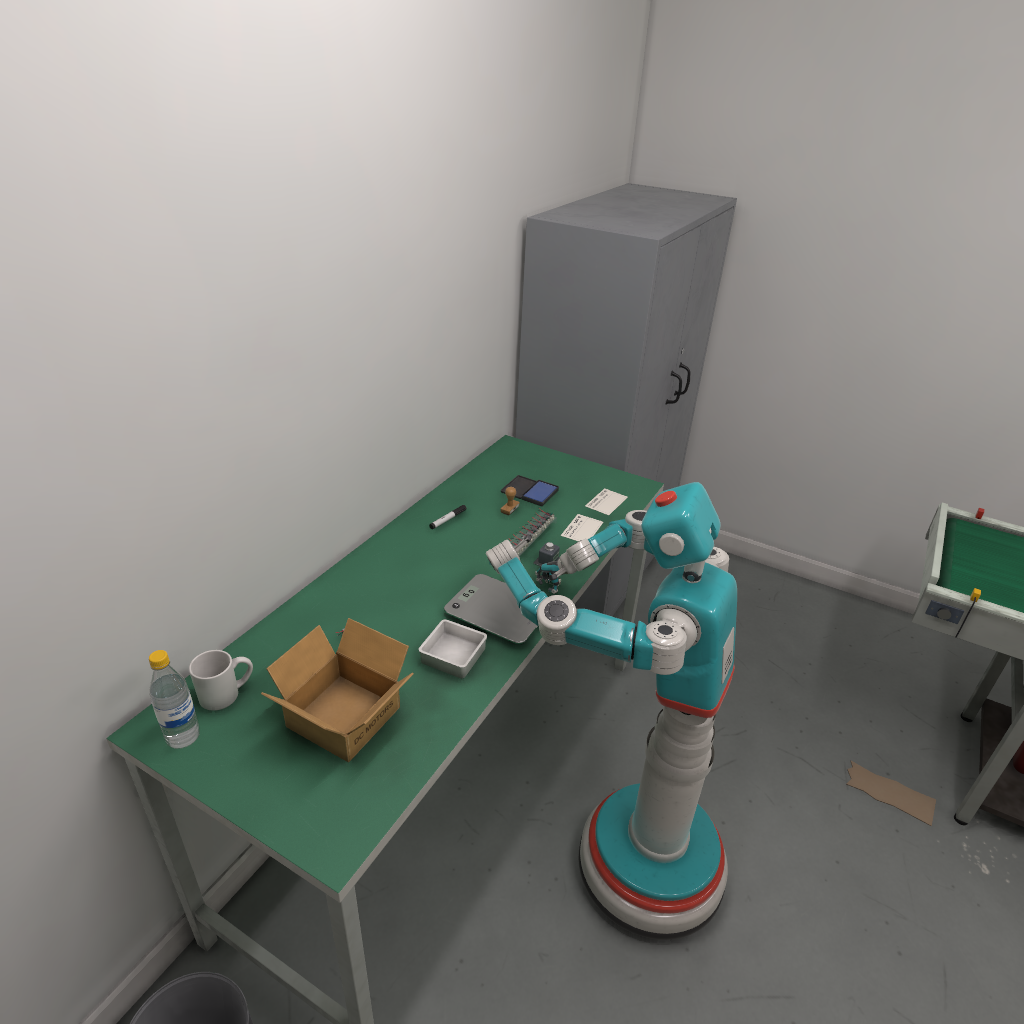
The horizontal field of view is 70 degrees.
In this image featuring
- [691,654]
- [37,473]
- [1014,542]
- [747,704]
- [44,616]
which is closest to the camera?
[37,473]

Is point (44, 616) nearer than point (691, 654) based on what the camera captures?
Yes

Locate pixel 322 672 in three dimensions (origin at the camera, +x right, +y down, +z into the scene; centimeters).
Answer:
(-38.7, 32.8, 147.9)

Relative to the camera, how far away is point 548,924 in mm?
1918

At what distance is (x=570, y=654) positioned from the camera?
2.754 metres

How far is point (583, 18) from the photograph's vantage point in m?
2.144

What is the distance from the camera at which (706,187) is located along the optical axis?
105.61 inches

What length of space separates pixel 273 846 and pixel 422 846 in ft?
3.143

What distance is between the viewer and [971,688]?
2.697 meters

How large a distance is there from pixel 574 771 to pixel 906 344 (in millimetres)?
1893

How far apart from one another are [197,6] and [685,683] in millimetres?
1493

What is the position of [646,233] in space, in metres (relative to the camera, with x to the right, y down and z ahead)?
(0.383, -0.792, 2.062)

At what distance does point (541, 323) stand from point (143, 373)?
52.86 inches

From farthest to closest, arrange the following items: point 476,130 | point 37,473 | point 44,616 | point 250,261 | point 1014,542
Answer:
1. point 1014,542
2. point 476,130
3. point 250,261
4. point 44,616
5. point 37,473

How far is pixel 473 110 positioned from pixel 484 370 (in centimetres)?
72.8

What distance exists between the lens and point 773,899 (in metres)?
2.000

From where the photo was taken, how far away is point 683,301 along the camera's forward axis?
240.1 cm

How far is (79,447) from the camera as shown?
118.4cm

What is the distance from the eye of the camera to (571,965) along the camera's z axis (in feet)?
6.024

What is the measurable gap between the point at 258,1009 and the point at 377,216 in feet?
6.156

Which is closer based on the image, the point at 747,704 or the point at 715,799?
the point at 715,799

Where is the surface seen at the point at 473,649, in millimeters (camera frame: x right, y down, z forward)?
(-87, 309, 1629)
